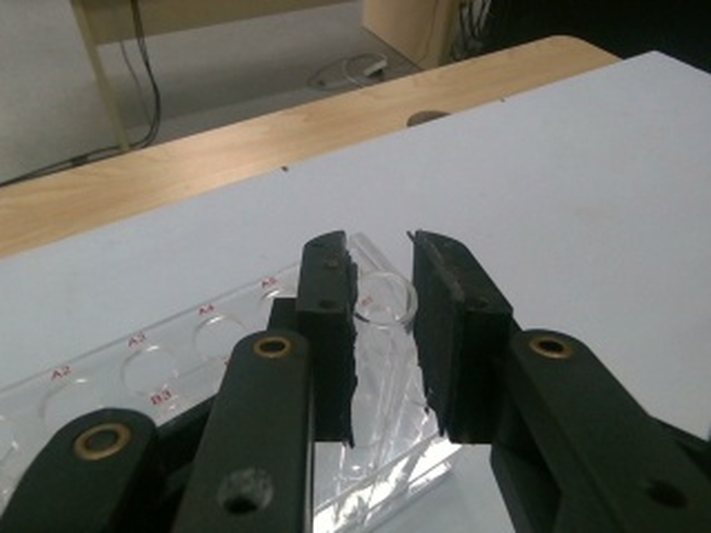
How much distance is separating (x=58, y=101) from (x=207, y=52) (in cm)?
61.8

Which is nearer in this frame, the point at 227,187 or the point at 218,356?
the point at 218,356

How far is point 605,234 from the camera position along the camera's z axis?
304mm

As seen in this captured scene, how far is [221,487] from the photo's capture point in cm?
5.0

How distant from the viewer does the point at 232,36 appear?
2089 millimetres

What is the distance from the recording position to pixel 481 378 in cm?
8.2

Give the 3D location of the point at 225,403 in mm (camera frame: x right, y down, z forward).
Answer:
(-17, 18, 62)

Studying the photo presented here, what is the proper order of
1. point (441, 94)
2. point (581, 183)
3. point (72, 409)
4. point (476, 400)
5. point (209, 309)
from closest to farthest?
1. point (476, 400)
2. point (72, 409)
3. point (209, 309)
4. point (581, 183)
5. point (441, 94)

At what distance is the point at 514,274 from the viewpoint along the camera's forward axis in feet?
0.91

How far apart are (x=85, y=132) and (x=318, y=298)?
1.80 metres

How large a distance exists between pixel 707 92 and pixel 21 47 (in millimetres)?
2469

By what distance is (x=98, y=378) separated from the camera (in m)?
0.14

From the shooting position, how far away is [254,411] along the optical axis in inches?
2.37

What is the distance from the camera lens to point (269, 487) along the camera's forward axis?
50 mm

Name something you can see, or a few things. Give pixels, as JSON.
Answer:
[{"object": "clear tube", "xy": [385, 305]}, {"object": "clear rack", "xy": [136, 376]}]

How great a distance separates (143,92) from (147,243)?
5.449 ft

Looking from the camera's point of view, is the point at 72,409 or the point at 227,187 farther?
the point at 227,187

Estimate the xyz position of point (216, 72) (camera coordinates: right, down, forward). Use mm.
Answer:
(-546, -764, 1864)
